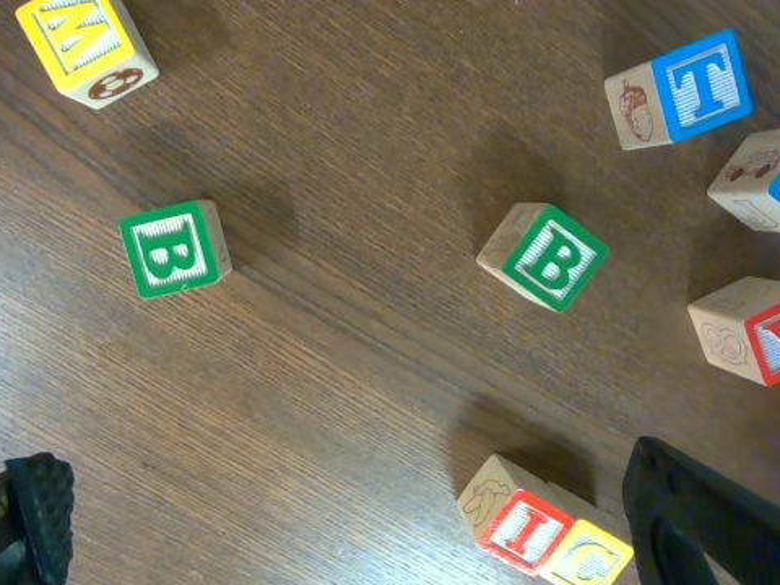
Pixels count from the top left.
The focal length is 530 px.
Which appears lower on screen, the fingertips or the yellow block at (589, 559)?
the yellow block at (589, 559)
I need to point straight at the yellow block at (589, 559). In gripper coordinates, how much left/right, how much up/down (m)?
0.105 metres to the right, then 0.119 metres down
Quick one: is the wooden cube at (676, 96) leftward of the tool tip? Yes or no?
no
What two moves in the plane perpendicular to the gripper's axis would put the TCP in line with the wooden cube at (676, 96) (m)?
0.122 metres to the right, then 0.053 metres up
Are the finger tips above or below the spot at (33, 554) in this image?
above
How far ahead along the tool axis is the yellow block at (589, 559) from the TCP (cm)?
7.3 centimetres
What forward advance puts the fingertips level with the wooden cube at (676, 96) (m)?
0.125 metres
